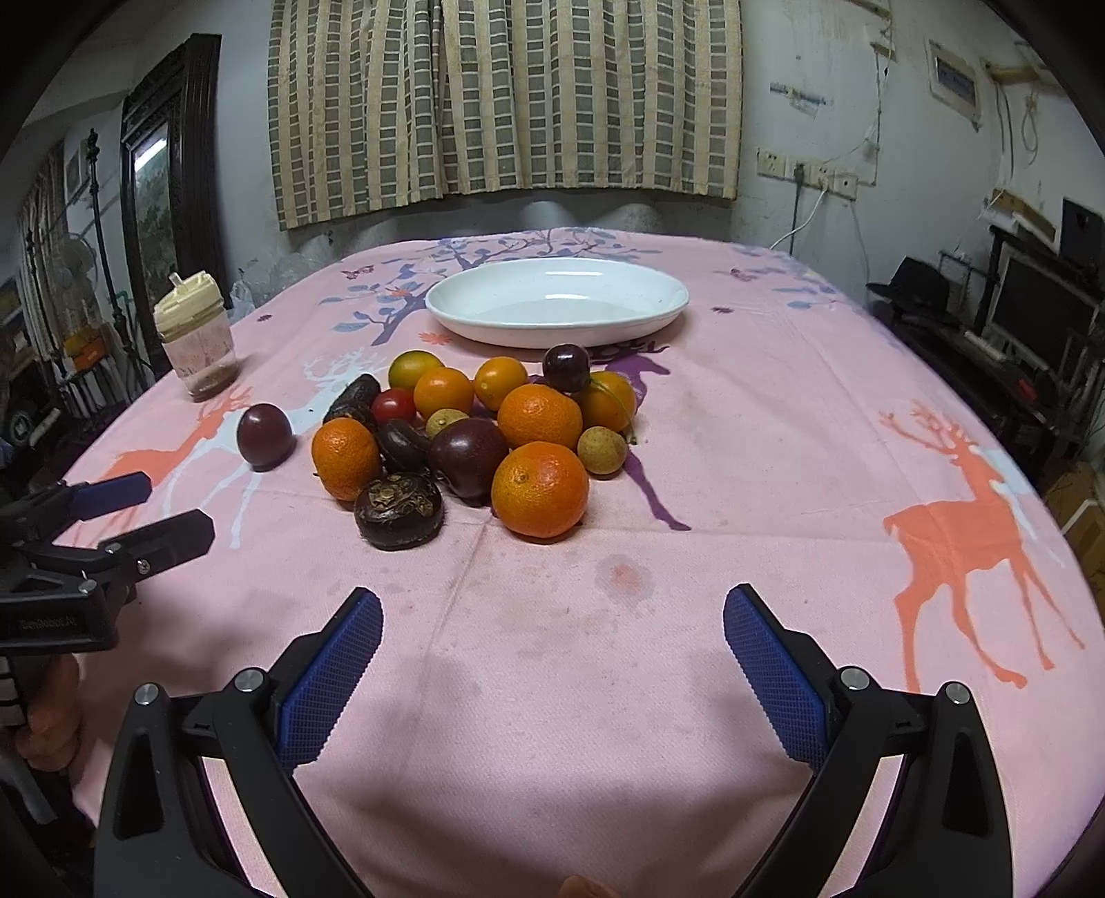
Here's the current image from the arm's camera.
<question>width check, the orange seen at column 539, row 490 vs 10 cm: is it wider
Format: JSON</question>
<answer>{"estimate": false}</answer>
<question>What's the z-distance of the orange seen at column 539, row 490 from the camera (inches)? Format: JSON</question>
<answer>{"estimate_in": 6.9}</answer>
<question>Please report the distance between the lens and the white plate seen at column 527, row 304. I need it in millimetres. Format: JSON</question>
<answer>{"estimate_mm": 432}</answer>
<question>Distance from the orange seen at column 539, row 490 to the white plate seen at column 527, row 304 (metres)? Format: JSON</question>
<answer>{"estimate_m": 0.318}</answer>
